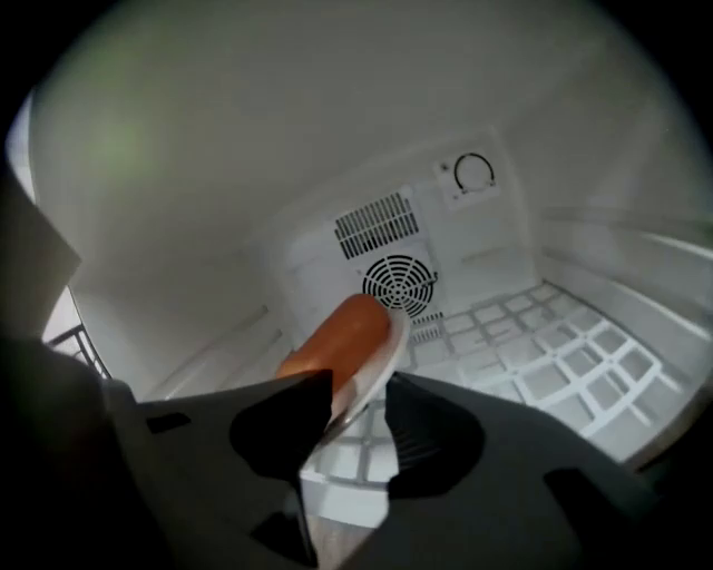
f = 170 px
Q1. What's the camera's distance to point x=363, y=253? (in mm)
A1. about 208 mm

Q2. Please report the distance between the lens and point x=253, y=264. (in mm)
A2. about 238 mm

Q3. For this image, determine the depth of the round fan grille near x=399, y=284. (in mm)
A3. about 209 mm

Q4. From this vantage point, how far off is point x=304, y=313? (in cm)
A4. about 24.2 cm

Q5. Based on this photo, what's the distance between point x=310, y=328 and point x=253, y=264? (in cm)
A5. about 13.4 cm

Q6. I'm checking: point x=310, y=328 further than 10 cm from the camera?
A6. yep

